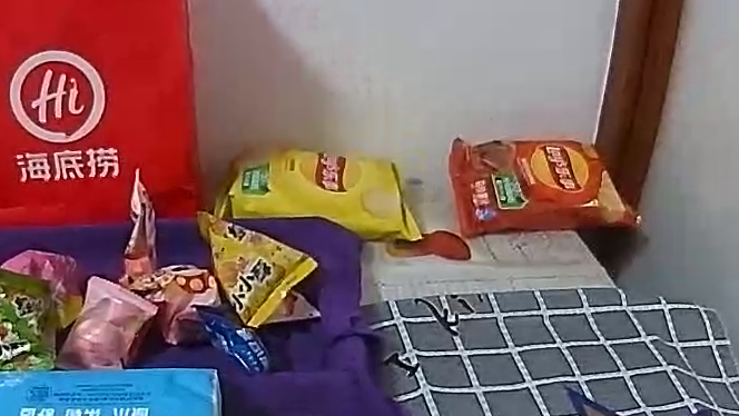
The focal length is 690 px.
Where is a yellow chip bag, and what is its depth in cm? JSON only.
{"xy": [354, 195], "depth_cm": 63.9}
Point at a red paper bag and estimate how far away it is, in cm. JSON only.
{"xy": [57, 59], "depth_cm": 51.5}
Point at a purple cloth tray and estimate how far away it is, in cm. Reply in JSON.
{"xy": [323, 365], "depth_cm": 47.9}
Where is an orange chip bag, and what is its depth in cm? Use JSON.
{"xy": [558, 185], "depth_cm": 65.8}
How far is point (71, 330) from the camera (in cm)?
47.8
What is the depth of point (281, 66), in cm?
65.7
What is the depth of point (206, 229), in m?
0.497
